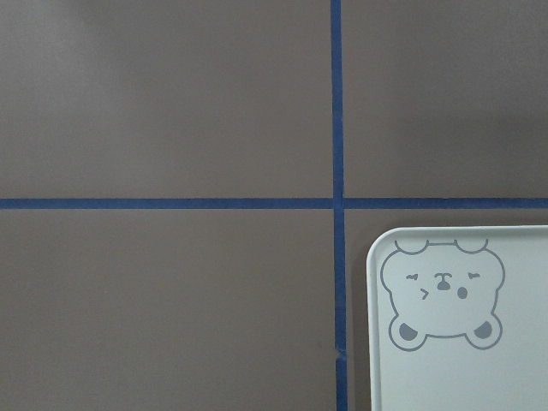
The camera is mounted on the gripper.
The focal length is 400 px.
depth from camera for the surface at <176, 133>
Approximately 37.5 centimeters.
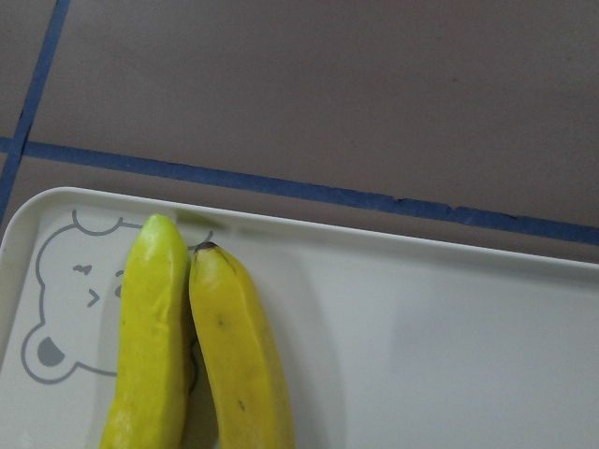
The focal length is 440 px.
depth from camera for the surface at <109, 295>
Approximately 24.8 centimeters.
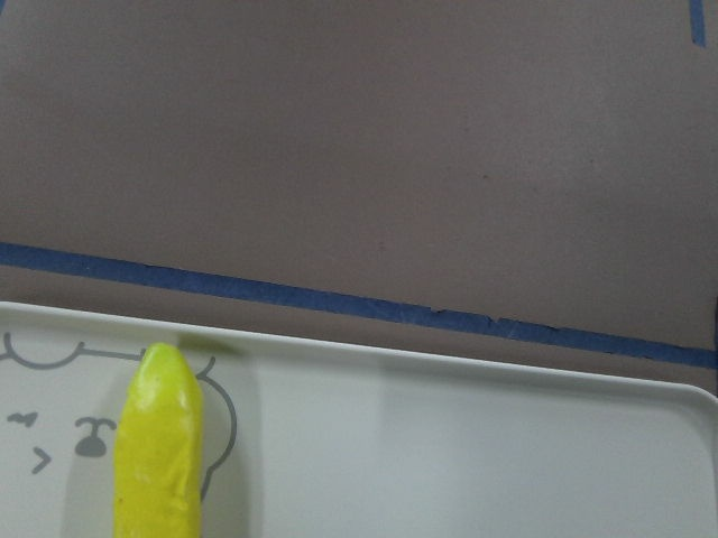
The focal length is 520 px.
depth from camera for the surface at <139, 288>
Approximately 23.3 centimeters.
